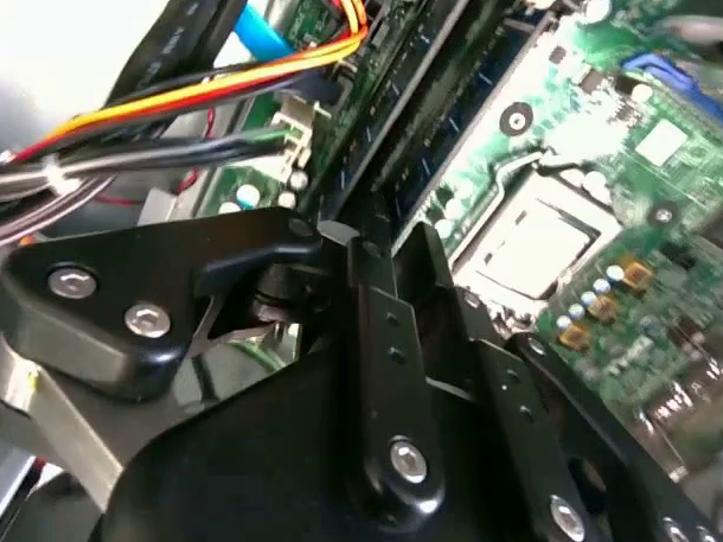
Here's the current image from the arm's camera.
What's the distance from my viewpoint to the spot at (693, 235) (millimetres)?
Looks like 188 millimetres.
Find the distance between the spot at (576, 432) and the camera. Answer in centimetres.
That's 10.3 centimetres.
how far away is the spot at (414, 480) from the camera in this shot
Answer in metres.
0.063 metres, roughly.
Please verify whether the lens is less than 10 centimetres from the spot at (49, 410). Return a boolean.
true
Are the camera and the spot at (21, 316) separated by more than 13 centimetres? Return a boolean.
false
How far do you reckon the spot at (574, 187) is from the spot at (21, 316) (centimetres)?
About 16.8 centimetres, straight-line.
